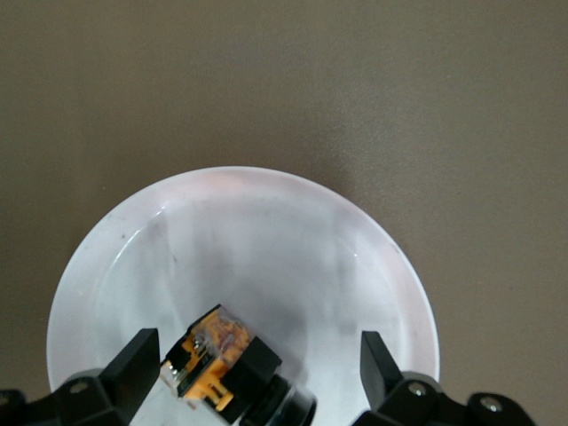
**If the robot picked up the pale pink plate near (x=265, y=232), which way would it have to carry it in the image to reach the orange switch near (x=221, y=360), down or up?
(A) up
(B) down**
(B)

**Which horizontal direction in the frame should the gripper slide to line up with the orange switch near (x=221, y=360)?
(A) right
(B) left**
(B)

